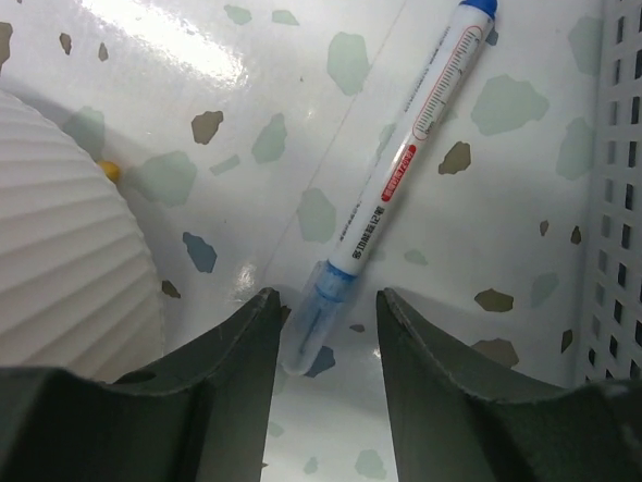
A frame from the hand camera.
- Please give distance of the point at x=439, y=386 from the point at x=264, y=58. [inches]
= 4.4
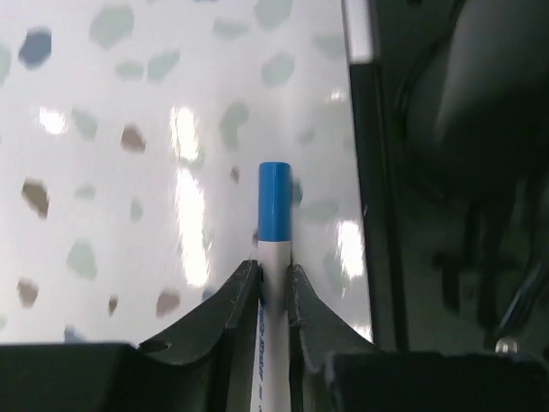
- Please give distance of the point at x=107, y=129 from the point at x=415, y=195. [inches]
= 4.9
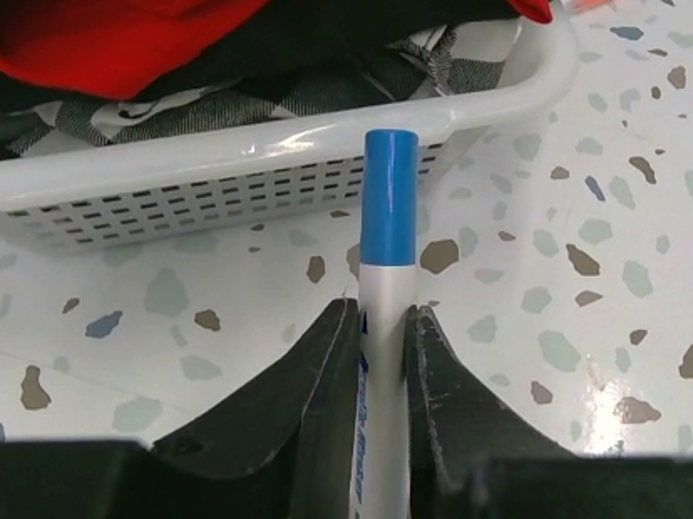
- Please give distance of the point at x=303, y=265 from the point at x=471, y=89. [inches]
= 4.5
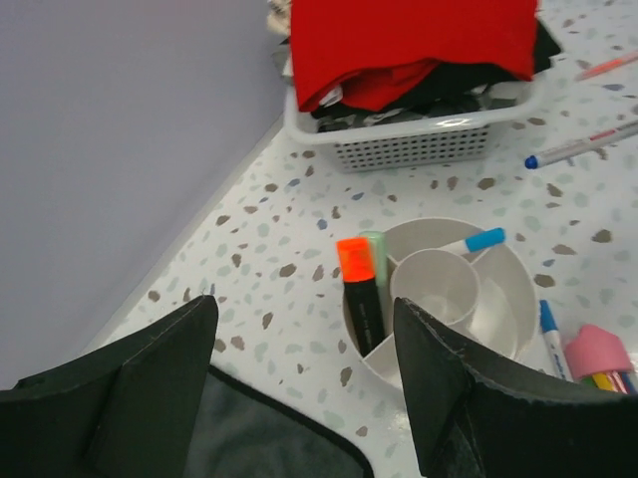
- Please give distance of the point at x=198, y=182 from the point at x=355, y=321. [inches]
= 12.9
